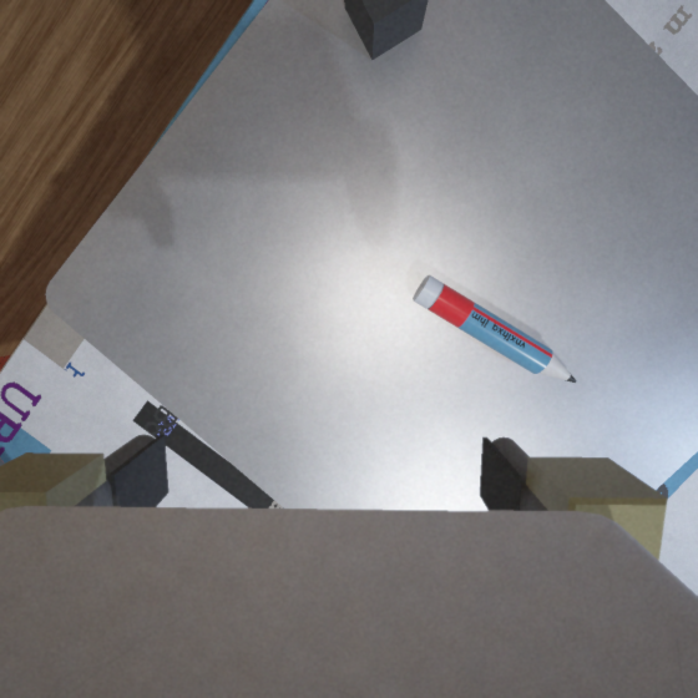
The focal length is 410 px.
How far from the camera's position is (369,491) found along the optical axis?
261mm

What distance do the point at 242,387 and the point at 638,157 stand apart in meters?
0.265

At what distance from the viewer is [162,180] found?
0.239 meters

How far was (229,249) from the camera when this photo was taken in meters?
0.243

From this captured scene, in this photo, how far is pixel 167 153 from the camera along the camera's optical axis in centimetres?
23.7

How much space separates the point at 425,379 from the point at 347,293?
0.071 m

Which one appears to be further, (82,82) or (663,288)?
(82,82)

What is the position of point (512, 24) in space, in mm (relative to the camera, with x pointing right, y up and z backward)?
(89, 177, -224)

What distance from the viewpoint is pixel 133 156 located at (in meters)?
0.676

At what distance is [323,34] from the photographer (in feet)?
0.745

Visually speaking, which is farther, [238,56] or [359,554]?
[238,56]

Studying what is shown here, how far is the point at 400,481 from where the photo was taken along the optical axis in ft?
0.850

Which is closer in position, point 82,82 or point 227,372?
point 227,372

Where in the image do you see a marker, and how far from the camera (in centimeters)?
(489, 329), 22.8 centimeters

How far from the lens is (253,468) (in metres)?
0.261

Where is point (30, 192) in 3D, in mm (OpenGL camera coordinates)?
(-429, 211, -553)

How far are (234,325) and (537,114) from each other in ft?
0.693

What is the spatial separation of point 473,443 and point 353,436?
0.244ft
